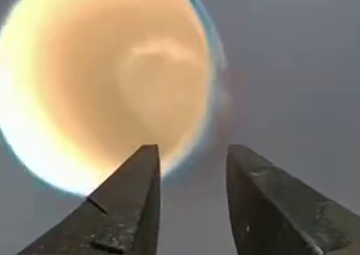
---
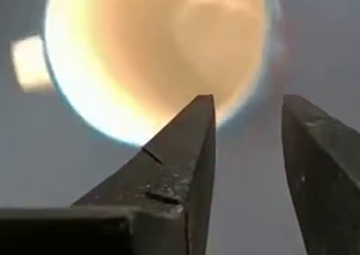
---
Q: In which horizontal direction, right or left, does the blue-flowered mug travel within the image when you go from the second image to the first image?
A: Left
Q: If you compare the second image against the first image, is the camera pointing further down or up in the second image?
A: Down
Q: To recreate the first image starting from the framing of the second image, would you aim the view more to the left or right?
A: Right
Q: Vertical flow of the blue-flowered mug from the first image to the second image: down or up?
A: Up
